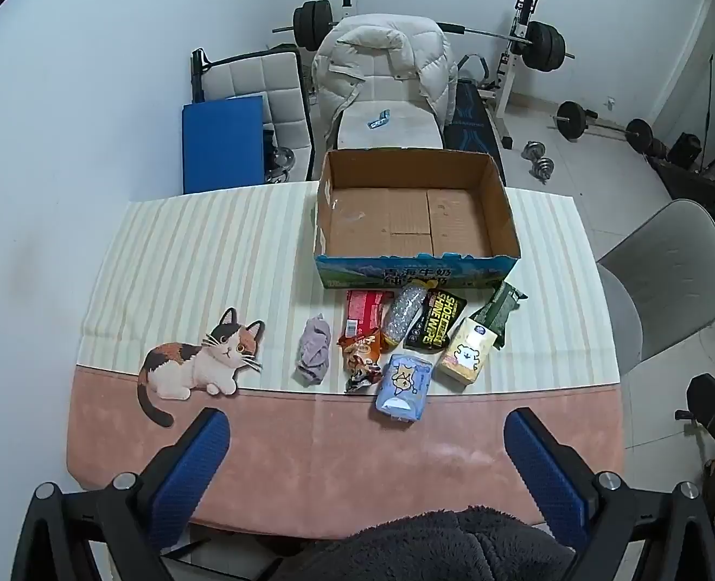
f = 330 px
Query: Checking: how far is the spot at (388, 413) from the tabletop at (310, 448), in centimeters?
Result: 14.0 centimeters
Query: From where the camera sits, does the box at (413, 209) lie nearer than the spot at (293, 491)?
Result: No
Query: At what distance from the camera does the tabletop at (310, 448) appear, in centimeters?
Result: 49.0 centimeters
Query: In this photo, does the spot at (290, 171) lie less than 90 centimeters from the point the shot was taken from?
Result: No
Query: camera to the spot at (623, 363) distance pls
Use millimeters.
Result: 765 millimeters
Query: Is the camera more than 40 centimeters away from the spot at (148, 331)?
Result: Yes
